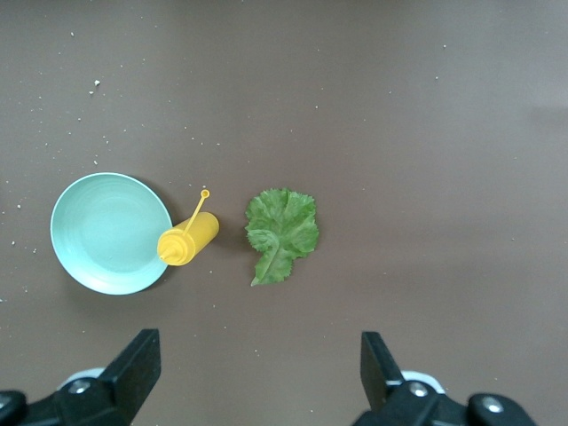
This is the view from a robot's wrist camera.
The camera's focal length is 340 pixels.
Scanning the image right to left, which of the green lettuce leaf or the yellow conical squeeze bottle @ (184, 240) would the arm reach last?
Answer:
the yellow conical squeeze bottle
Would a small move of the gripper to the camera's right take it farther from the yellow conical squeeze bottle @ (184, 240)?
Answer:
yes
